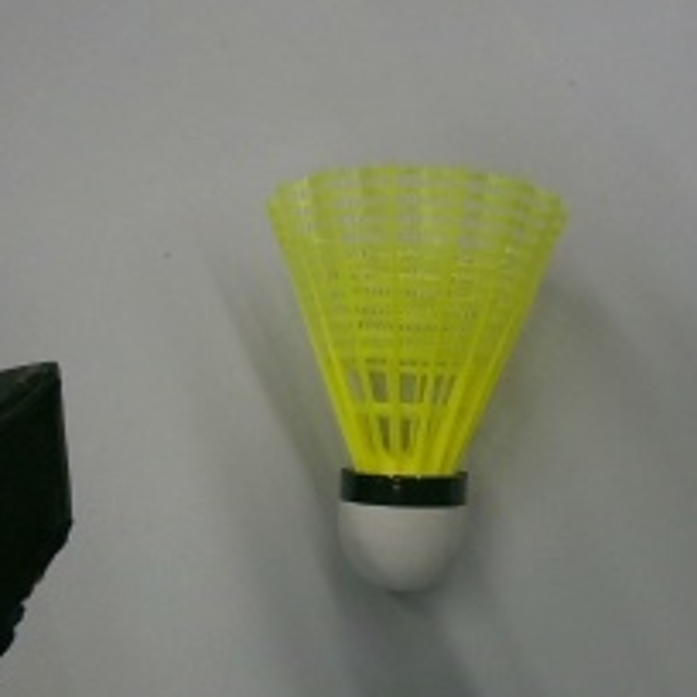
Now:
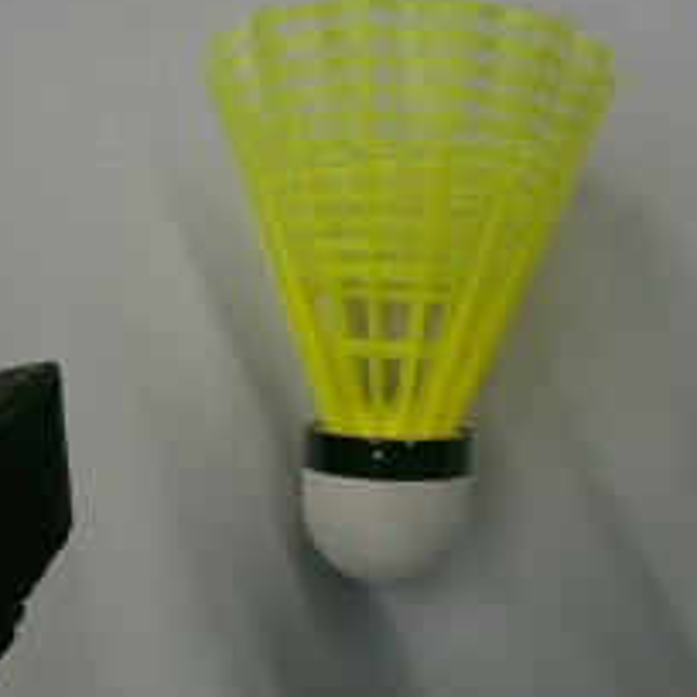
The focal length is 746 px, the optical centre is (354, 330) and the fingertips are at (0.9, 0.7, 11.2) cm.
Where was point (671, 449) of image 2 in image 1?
[626, 485]
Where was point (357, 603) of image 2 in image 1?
[379, 607]
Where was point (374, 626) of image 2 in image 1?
[393, 628]
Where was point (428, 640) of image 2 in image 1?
[439, 637]
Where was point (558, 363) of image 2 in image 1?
[533, 422]
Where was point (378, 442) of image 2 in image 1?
[397, 479]
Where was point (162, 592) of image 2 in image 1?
[222, 605]
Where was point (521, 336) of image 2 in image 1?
[502, 401]
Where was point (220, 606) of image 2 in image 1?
[269, 614]
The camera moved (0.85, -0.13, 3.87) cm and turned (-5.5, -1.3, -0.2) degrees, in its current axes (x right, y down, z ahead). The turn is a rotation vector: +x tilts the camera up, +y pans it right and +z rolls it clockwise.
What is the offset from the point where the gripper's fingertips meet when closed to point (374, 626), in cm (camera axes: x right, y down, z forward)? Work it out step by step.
In image 1: (393, 628)
Lens distortion: small
With the camera's turn undone = (393, 628) rotated by (5.5, 1.3, 0.2) degrees = (408, 548)
Shift in y = 548 − 626 = -78 px
Pixels from centre = 548 − 330 = 218 px
Depth = (focal length × move down − pixels from centre × move ahead) ÷ shift = (746 × (-0.13) − 218 × 3.87) ÷ (-78) = (-96.98 − 843.66) ÷ (-78) = -940.64 ÷ (-78) = 12.1 cm
Right of the camera = (x − centre x) × depth ÷ focal length = (374 − 354) × 12.1 ÷ 746 = 0.3 cm
Down from the camera = (y − centre y) × depth ÷ focal length = (626 − 330) × 12.1 ÷ 746 = 4.8 cm
Offset = (right, down, depth) − fingertips = (0.3, 4.8, 12.1) − (0.9, 0.7, 11.2) = (-0.6, 4.1, 0.9) cm
Between the fingers? no
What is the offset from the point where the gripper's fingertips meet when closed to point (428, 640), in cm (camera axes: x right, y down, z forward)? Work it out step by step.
In image 1: (439, 637)
Lens distortion: small
With the camera's turn undone = (439, 637) rotated by (5.5, 1.3, 0.2) degrees = (452, 557)
Shift in y = 557 − 640 = -83 px
Pixels from centre = 557 − 330 = 227 px
Depth = (focal length × move down − pixels from centre × move ahead) ÷ shift = (746 × (-0.13) − 227 × 3.87) ÷ (-83) = (-96.98 − 878.49) ÷ (-83) = -975.47 ÷ (-83) = 11.8 cm
Right of the camera = (x − centre x) × depth ÷ focal length = (428 − 354) × 11.8 ÷ 746 = 1.2 cm
Down from the camera = (y − centre y) × depth ÷ focal length = (640 − 330) × 11.8 ÷ 746 = 4.9 cm
Offset = (right, down, depth) − fingertips = (1.2, 4.9, 11.8) − (0.9, 0.7, 11.2) = (0.3, 4.2, 0.6) cm
Between the fingers? no
